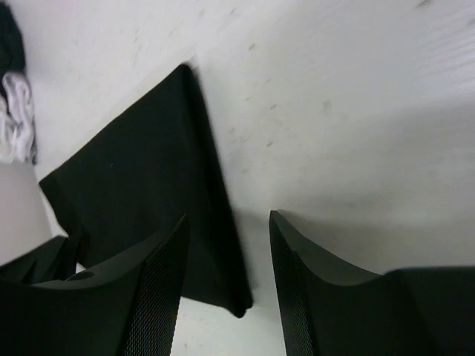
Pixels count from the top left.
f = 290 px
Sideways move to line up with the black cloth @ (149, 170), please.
I'd say 6.4 centimetres to the left.

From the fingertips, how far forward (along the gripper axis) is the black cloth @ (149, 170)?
The black cloth @ (149, 170): 7.1 centimetres.

